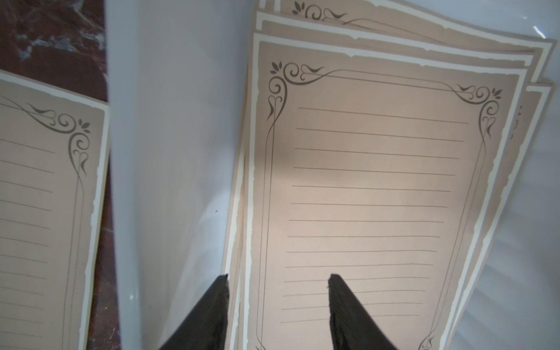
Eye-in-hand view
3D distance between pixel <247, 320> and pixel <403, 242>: 13.7 cm
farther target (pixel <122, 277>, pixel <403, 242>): pixel <403, 242>
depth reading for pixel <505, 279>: 14.9 cm
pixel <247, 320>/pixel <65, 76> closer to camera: pixel <65, 76>
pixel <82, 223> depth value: 12.8 cm
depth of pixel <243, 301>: 15.2 cm
